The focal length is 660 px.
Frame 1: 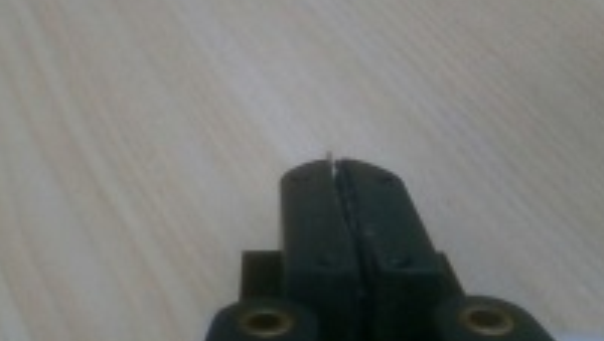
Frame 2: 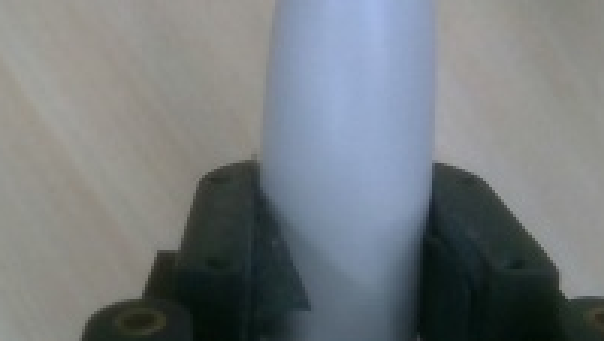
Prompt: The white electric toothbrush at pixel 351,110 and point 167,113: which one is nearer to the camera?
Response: The white electric toothbrush at pixel 351,110.

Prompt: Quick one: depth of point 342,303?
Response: ~8.7cm.

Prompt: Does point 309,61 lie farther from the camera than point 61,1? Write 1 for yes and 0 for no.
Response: 0

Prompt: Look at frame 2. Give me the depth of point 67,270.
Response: ~17.0cm.

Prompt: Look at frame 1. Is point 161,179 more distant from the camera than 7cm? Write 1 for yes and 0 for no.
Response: 1

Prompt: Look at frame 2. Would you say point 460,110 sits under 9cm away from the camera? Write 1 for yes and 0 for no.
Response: 0

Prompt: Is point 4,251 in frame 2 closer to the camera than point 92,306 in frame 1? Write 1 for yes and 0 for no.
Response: 0

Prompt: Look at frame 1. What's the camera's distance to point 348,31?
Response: ~15.5cm.

